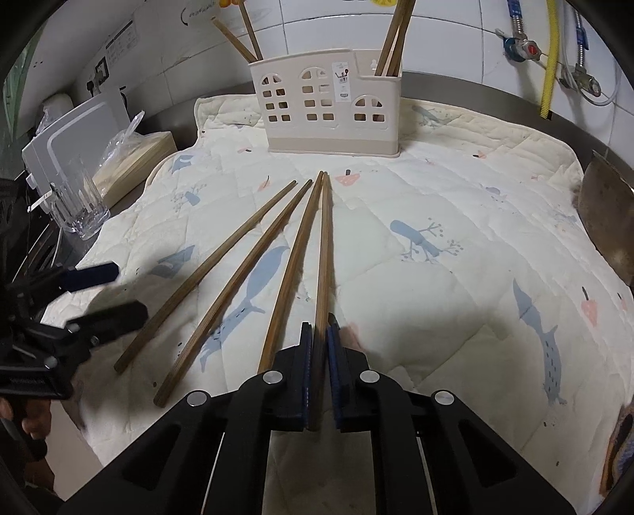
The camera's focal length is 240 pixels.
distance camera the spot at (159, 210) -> 26.2 centimeters.
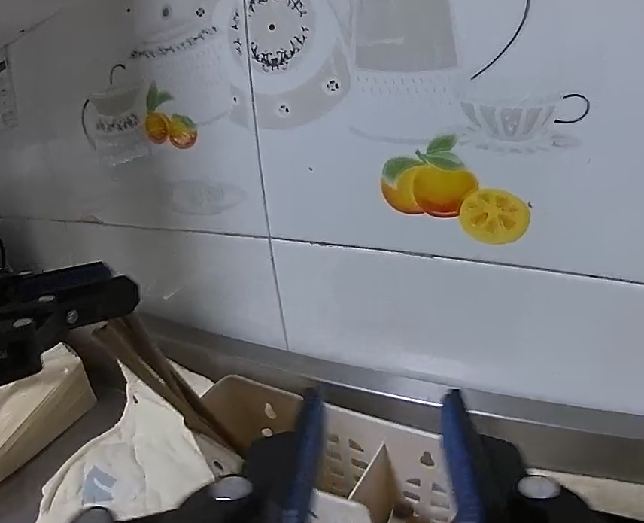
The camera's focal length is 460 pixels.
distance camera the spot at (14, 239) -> 63.6 centimeters.
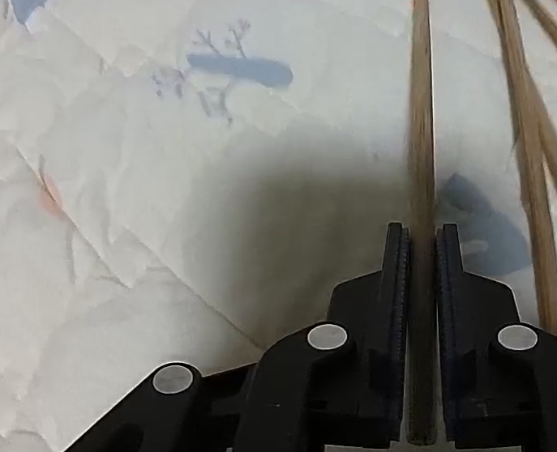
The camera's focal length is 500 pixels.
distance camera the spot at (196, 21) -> 22.0 centimeters.
